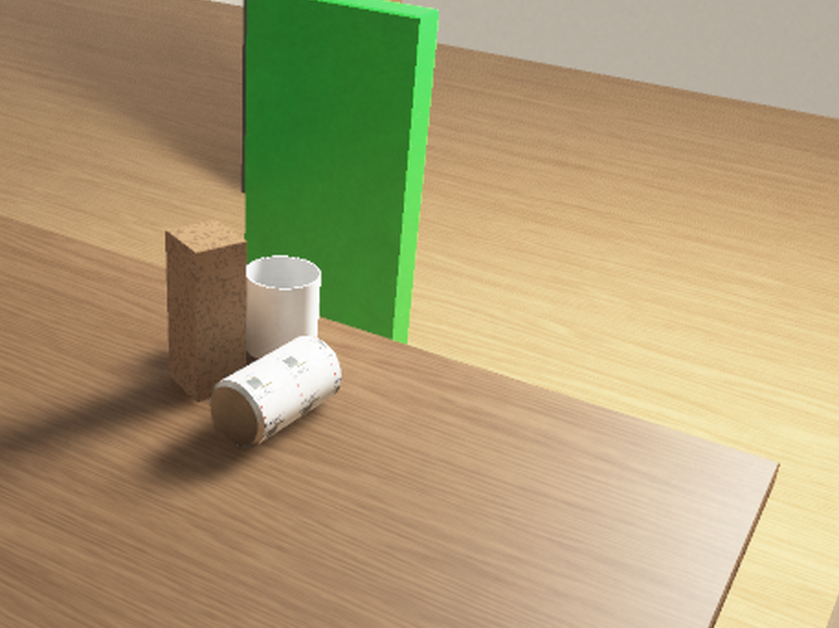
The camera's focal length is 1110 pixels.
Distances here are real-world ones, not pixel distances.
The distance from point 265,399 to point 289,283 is 23.5 centimetres.
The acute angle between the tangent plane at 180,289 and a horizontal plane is 90 deg.
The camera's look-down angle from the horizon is 27 deg.
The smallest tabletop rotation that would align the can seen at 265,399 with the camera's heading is 31 deg.
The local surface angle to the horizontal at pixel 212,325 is 90 deg.
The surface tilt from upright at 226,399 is 0 deg.
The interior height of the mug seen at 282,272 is 8.2 centimetres.
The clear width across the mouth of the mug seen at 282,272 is 7.5 centimetres.
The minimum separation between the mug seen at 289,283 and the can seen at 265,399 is 4.2 centimetres.
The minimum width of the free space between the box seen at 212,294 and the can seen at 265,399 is 2.6 centimetres.
